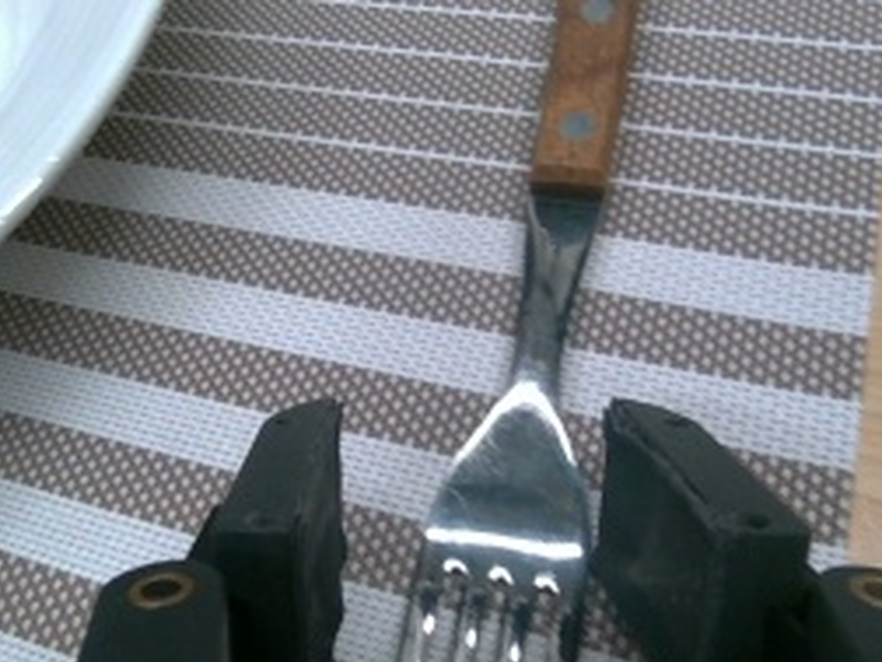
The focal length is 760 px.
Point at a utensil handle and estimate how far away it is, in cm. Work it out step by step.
Position in the image: (582, 85)
Opposite edges: (548, 88), (621, 100)
Size in pixels = sqrt((621 - 548)**2 + (100 - 88)**2) = 74 px
Physical size ~ 1.3 cm
Depth = focal length * physical size / size in pixels = 760 * 1.3 / 74 = 13.4 cm
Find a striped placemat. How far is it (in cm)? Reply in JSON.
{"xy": [264, 264], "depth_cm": 13.9}
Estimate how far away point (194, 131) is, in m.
0.155
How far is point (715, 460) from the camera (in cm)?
7.9
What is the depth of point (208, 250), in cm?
14.2
